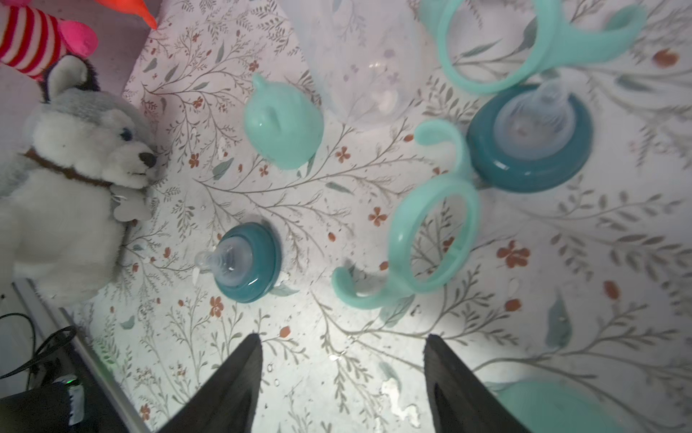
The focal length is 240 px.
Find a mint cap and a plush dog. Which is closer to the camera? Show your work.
Mint cap: pixel (284, 126), depth ≈ 19.7 cm
Plush dog: pixel (74, 180), depth ≈ 25.9 cm
Comparison: 19.7 < 25.9
Closer: mint cap
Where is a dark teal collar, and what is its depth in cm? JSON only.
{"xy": [530, 139], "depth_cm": 14.2}
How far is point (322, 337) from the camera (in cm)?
19.3
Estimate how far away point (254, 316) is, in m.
0.220
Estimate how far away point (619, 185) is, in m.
0.143
